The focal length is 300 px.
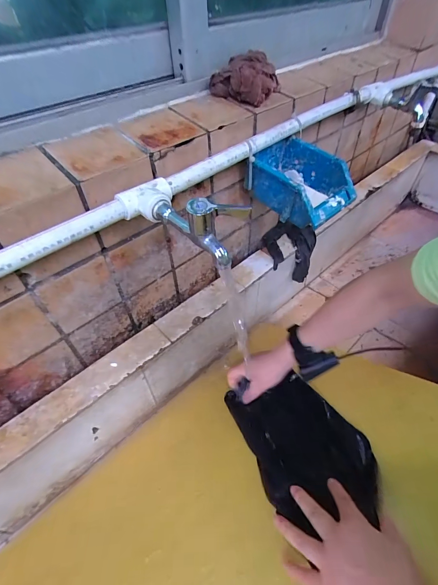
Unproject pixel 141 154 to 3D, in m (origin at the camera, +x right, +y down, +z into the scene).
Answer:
(-0.104, -0.185, 0.401)

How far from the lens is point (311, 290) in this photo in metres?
0.851

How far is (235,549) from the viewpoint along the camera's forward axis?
38.2 cm

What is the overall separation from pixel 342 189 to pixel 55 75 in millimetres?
471

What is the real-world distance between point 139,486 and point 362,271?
0.792 m

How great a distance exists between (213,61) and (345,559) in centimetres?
71.2

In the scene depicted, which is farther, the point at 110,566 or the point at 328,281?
the point at 328,281

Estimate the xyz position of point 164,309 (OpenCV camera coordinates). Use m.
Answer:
(-0.109, 0.033, 0.592)

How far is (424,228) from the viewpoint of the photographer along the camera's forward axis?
1.016 metres

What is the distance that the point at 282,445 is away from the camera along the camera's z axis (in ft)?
1.530

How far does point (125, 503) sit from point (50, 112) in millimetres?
602

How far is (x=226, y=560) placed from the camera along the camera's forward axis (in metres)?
0.375

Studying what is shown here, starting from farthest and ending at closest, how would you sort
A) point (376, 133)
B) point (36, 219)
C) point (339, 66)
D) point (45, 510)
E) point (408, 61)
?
1. point (376, 133)
2. point (408, 61)
3. point (339, 66)
4. point (45, 510)
5. point (36, 219)

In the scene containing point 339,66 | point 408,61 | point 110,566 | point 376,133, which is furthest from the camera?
point 376,133

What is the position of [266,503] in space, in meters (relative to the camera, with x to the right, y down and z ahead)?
(0.065, 0.290, 0.413)

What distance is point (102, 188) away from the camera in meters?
0.376

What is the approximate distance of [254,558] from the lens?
0.368 m

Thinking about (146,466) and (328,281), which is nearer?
(146,466)

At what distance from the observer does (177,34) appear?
457 millimetres

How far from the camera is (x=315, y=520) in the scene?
353mm

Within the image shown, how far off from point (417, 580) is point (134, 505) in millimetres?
396

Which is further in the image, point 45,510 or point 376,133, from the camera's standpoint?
point 376,133
